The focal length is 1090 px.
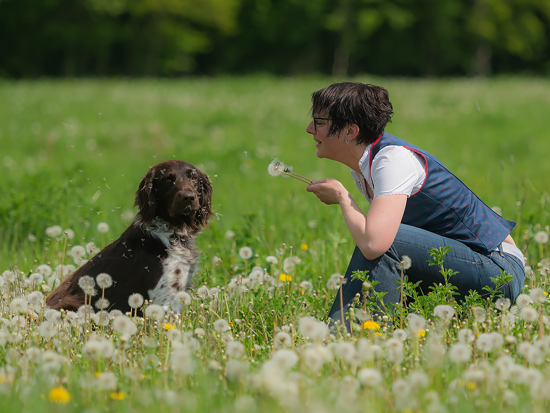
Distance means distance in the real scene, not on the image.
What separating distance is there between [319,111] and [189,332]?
6.73 ft

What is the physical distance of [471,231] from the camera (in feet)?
20.5

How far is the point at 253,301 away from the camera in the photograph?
6.79 m

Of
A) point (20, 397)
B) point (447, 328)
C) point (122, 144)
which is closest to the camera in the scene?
point (20, 397)

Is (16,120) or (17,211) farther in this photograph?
(16,120)

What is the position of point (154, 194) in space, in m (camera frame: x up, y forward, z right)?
(0.08, 6.96, -0.77)

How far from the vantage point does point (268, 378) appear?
3.06 meters

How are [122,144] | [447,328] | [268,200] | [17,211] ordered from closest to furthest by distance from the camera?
1. [447,328]
2. [17,211]
3. [268,200]
4. [122,144]

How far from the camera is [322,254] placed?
8.77 m

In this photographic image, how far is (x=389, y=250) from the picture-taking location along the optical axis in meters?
5.94

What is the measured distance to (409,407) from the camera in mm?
3136

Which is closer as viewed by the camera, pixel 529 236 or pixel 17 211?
pixel 529 236

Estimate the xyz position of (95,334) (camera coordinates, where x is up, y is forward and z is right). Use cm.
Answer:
(-64, 540, -89)

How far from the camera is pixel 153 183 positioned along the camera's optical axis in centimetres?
695

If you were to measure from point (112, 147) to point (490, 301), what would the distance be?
18.9m

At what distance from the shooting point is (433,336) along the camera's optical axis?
14.3ft

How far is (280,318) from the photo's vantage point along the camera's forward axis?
639 centimetres

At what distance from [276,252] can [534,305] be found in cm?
379

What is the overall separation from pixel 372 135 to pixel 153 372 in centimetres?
242

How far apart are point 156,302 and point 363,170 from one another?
159 centimetres

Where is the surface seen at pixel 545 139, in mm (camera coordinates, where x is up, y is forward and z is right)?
(1399, 22925, 5672)

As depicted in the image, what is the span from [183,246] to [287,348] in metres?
2.34

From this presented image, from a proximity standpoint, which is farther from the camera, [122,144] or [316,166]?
[122,144]
